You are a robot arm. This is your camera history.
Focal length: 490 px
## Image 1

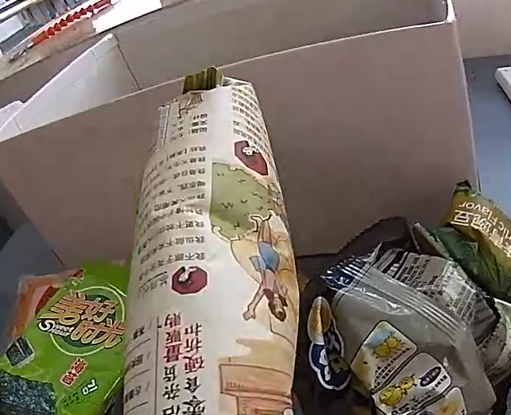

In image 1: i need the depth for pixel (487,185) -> 280 millimetres
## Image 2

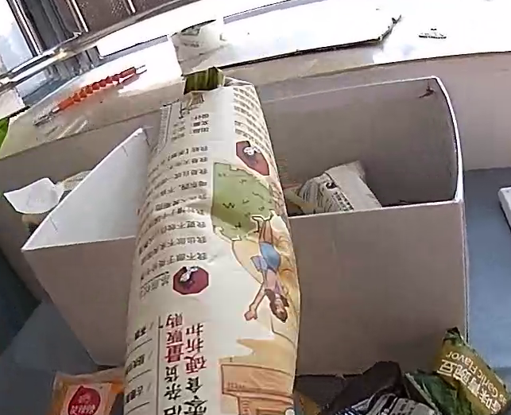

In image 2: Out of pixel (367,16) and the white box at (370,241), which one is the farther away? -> pixel (367,16)
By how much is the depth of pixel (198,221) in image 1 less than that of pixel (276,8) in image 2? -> 855 millimetres
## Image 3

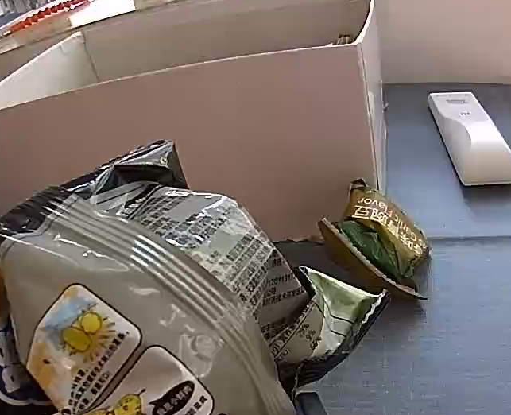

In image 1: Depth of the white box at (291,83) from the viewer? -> 216 millimetres
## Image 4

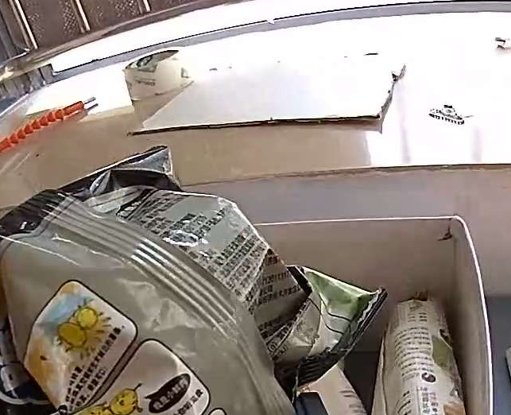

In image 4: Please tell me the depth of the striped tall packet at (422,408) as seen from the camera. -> 202 millimetres
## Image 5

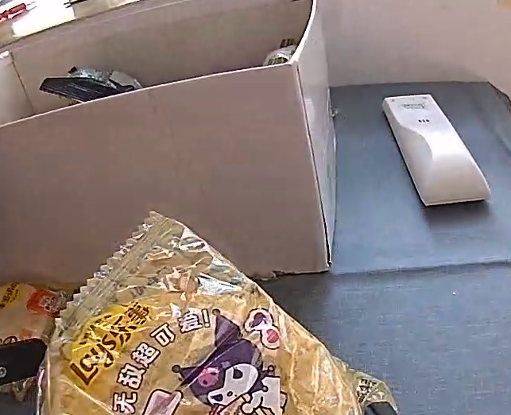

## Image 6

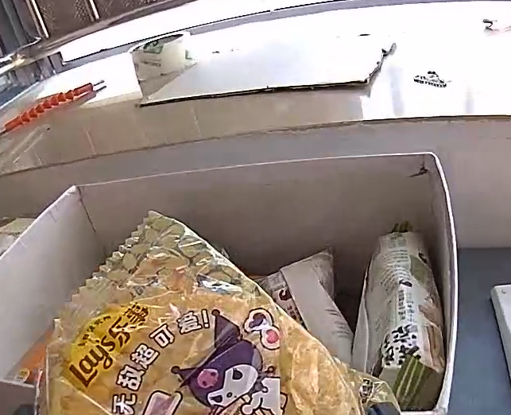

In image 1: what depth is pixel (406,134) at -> 220 millimetres
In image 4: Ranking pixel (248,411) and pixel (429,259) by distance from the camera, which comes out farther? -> pixel (429,259)
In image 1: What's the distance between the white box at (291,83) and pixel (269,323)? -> 142 millimetres
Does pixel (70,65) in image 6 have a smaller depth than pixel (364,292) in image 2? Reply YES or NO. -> NO
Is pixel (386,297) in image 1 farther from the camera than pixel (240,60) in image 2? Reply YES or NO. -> NO
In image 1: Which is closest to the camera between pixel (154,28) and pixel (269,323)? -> pixel (269,323)
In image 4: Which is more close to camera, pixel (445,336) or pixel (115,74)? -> pixel (445,336)
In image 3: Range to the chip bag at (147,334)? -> 81 millimetres
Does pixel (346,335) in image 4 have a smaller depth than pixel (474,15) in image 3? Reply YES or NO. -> YES
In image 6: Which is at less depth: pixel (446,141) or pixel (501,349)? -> pixel (501,349)
